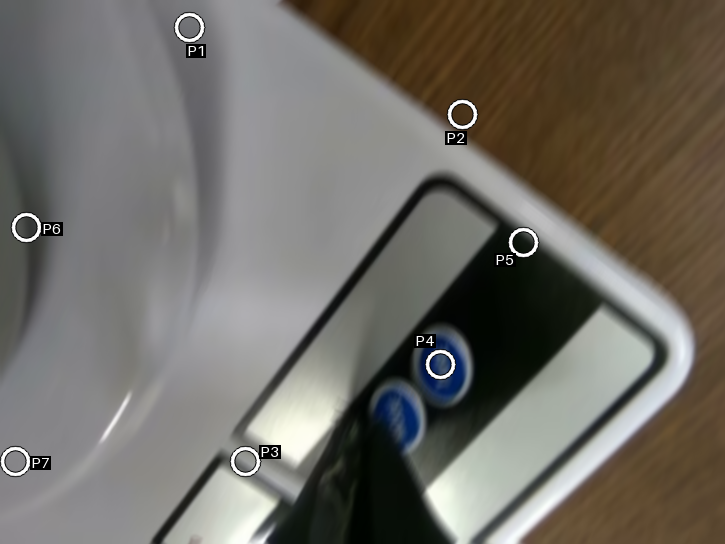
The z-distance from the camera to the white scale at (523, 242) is 9 centimeters.
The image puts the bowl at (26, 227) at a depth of 8 centimeters.
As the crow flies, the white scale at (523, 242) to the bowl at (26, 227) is 8 centimeters.
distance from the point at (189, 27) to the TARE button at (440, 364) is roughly 8 centimeters
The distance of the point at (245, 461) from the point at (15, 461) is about 5 centimeters.
